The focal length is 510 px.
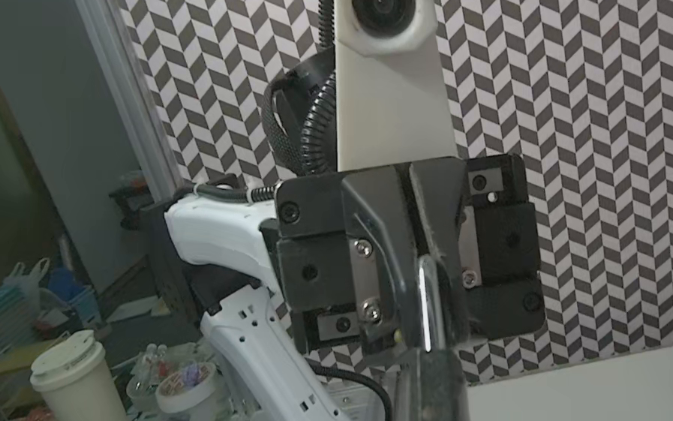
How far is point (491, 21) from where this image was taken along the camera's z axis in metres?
0.617

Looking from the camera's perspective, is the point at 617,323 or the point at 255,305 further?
the point at 617,323

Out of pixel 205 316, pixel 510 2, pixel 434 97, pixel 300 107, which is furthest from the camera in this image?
pixel 510 2

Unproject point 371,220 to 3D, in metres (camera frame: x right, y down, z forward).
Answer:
(0.013, 0.003, 0.152)

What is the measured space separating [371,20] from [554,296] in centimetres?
67.7

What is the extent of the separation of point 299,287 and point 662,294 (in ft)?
2.404

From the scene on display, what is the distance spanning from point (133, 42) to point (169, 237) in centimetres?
34.7

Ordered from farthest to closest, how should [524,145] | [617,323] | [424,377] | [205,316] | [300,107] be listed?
[617,323] → [524,145] → [205,316] → [300,107] → [424,377]

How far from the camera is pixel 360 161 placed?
0.190 meters

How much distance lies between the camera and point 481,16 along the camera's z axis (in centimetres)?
61.8

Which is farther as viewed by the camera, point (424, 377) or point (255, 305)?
point (255, 305)

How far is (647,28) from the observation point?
0.584m

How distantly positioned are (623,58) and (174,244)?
0.580 metres

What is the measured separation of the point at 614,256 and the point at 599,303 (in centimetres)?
7.9

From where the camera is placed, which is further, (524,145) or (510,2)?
(524,145)

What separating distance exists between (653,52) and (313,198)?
62.2 centimetres

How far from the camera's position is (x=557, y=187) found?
678 millimetres

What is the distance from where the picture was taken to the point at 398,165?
6.91 inches

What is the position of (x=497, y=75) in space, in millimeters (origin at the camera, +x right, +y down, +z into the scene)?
(223, -171, 640)

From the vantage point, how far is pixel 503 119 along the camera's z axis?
2.160ft

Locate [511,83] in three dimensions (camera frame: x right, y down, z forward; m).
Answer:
(0.242, -0.162, 0.641)

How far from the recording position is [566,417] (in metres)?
0.629

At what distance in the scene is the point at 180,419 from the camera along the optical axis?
836 millimetres
